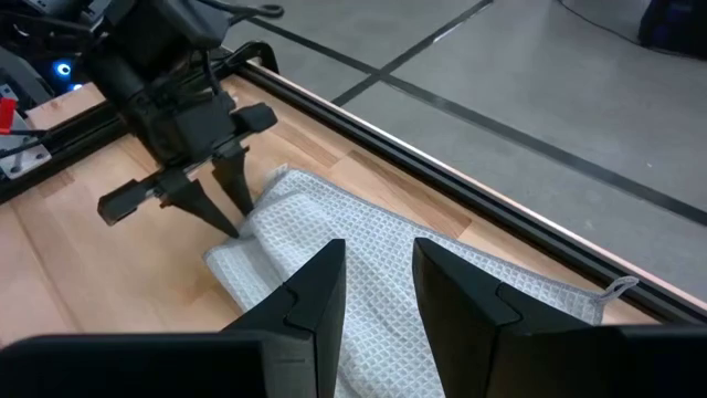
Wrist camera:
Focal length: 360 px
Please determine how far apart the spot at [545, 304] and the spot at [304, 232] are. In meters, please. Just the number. 0.3
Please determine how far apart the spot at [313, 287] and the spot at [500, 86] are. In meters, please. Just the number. 2.1
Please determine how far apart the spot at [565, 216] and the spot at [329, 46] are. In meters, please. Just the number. 1.7
